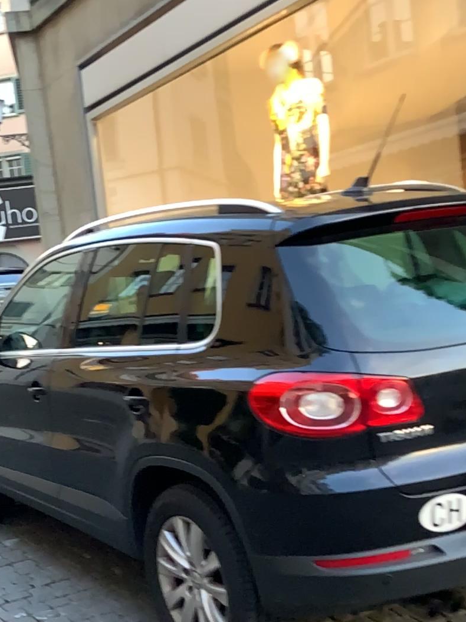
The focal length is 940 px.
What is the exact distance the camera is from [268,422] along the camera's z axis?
9.39 feet

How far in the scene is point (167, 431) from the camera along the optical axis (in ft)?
10.8

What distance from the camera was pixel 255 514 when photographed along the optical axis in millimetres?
2888

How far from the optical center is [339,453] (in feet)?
9.33

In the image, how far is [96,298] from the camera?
158 inches

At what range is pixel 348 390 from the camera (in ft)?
9.45

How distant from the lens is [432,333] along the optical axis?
293cm

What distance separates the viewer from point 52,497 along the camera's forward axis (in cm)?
432

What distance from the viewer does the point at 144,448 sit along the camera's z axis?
3.42 meters
